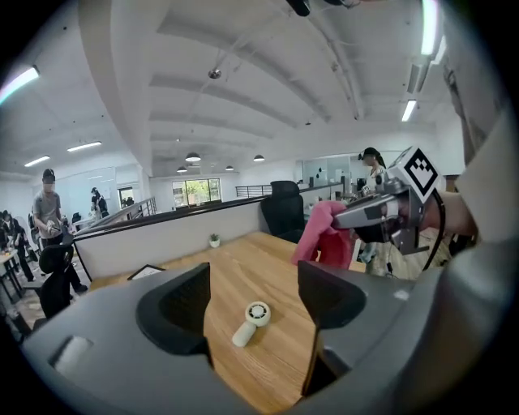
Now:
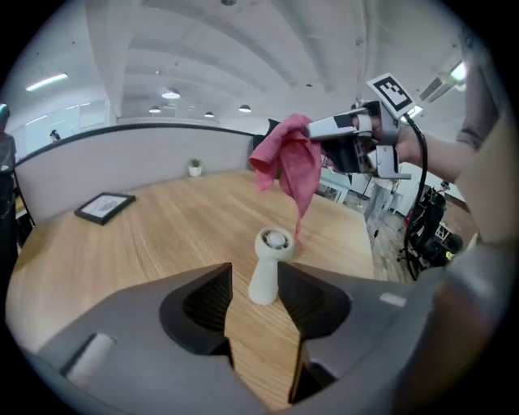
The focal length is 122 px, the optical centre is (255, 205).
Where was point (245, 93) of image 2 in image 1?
[255, 144]
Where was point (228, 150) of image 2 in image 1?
[239, 220]
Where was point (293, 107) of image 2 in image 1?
[301, 146]
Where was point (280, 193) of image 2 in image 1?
[281, 258]
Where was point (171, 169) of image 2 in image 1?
[196, 244]
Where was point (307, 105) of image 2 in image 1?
[313, 141]
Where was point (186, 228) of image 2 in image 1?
hidden
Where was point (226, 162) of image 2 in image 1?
[240, 229]
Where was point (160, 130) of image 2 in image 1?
[183, 218]
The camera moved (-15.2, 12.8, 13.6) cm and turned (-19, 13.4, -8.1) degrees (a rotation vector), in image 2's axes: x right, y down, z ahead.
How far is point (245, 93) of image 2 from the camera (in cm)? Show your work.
In image 1: (255, 144)
Lens distortion: too large to triangulate
Depth by eye ≈ 457.1 cm
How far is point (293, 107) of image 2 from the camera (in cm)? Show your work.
In image 1: (301, 146)
Lens distortion: too large to triangulate
Depth by eye ≈ 420.6 cm
